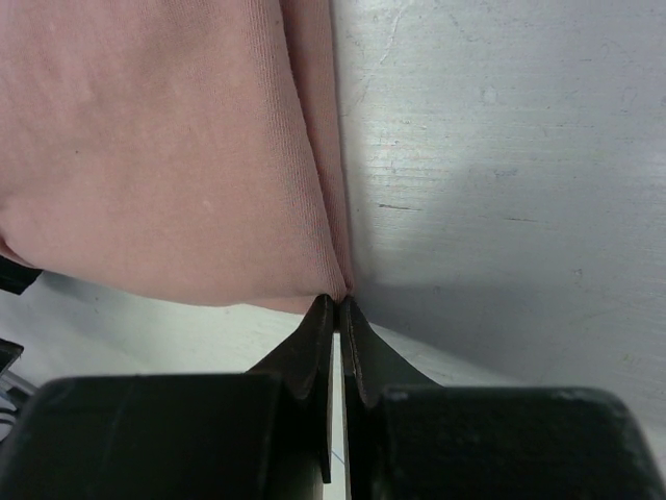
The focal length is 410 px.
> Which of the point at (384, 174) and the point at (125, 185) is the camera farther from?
Looks like the point at (125, 185).
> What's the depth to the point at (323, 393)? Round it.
Around 3 inches.
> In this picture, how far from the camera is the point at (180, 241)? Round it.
Close to 6 inches.
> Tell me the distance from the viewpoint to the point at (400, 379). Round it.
3 inches.
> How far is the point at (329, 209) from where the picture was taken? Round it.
The depth is 5 inches.
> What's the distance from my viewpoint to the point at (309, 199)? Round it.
About 5 inches.
